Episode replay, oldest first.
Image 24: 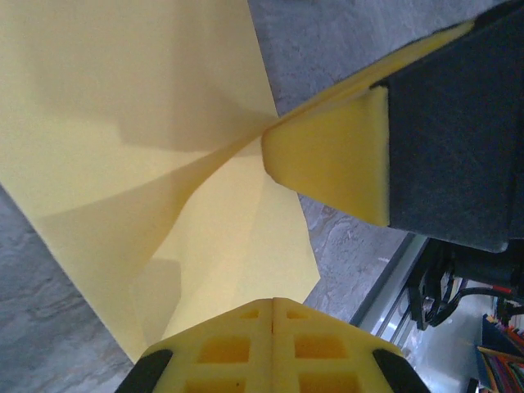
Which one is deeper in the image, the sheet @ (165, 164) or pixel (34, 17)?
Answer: The sheet @ (165, 164) is farther.
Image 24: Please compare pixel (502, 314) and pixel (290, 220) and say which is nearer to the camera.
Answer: Pixel (290, 220).
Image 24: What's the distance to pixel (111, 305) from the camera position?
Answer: Looks like 9.6 centimetres.
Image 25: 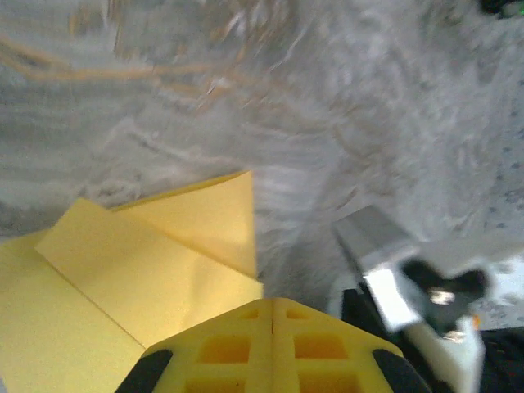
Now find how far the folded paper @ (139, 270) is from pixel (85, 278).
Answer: They're about 1.7 centimetres apart.
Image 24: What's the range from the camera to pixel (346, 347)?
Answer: It's roughly 6.5 centimetres from the lens.
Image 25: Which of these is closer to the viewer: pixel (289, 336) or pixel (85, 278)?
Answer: Pixel (289, 336) is nearer the lens.
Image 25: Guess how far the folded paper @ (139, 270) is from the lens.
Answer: That's 11.0 centimetres.
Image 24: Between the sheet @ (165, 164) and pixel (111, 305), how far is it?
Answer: ~4.6 centimetres
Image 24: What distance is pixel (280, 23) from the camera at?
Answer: Somewhere near 13.6 centimetres.
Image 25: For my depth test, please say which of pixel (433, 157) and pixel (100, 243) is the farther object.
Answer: Pixel (433, 157) is the more distant one.
